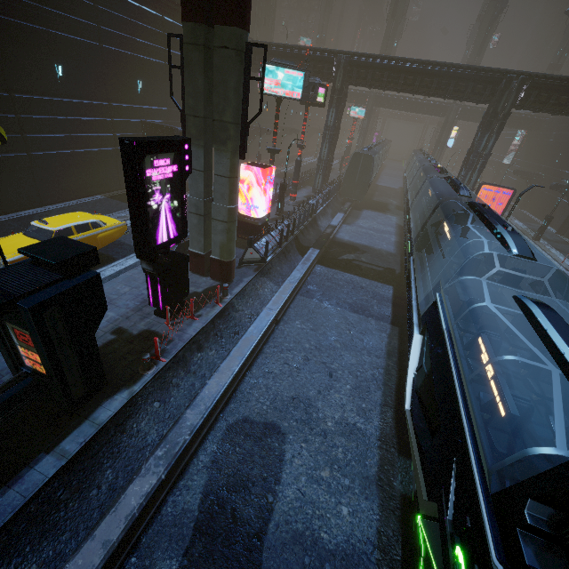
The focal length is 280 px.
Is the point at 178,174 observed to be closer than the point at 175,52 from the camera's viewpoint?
Yes

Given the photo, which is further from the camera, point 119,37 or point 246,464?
point 119,37

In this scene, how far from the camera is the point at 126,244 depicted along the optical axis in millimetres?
15094

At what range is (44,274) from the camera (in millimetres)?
6117

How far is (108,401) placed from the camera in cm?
759

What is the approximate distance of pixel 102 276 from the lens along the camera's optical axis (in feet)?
40.5

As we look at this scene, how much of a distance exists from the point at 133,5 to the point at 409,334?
88.2ft

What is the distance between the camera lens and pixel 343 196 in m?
31.5

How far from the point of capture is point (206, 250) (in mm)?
13000

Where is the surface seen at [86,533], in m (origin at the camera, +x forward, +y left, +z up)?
(6.05, 4.21, -5.30)

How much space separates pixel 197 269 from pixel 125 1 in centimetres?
1967

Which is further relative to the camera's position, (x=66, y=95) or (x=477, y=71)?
(x=477, y=71)

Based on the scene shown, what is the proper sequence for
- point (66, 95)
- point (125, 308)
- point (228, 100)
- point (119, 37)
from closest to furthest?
point (228, 100), point (125, 308), point (66, 95), point (119, 37)

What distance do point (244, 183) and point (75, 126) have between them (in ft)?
50.5

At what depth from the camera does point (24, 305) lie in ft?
17.7

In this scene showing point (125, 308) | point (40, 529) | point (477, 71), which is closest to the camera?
point (40, 529)

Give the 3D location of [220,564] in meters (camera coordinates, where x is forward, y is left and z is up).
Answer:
(6.04, 1.37, -5.94)

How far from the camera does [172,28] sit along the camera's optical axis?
22547mm

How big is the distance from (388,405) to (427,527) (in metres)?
4.68

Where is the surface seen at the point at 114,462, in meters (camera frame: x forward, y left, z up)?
(7.04, 4.21, -4.41)

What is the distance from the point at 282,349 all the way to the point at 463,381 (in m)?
7.29

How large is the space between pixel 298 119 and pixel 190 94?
53.6 metres

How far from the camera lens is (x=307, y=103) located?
22266mm
